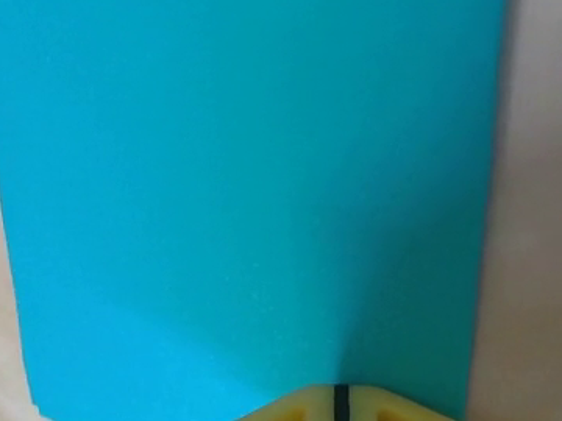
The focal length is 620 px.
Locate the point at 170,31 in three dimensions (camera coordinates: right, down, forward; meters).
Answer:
(-0.016, -0.026, 0.091)

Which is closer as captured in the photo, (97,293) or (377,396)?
(377,396)

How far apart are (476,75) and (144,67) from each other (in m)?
0.052

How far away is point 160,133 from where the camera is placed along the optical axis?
3.88 inches

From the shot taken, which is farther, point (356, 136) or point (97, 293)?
point (97, 293)

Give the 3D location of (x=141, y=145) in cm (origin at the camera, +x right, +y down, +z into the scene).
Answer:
(-2.2, -1.1, 10.2)

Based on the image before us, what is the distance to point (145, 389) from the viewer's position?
0.122 m

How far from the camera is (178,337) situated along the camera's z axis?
0.366 feet

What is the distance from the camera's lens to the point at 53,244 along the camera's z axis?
124mm

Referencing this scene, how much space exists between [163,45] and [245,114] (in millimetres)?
17

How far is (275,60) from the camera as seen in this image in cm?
8.2

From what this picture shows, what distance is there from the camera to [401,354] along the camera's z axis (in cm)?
8.6

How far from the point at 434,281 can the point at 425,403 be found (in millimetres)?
19

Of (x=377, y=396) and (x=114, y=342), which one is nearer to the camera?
(x=377, y=396)

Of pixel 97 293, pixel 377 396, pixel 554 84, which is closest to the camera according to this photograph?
pixel 554 84

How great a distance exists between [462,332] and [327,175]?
0.028m

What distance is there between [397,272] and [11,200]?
8.4cm

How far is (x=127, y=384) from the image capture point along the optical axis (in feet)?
0.408

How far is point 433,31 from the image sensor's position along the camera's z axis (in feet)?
0.226

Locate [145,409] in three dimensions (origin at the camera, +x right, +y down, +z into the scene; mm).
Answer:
(-26, 39, 124)

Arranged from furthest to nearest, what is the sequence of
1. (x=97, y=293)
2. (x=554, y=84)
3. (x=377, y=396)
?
(x=97, y=293) > (x=377, y=396) > (x=554, y=84)

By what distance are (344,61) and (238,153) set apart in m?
0.023

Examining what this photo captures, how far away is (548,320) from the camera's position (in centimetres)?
7.3
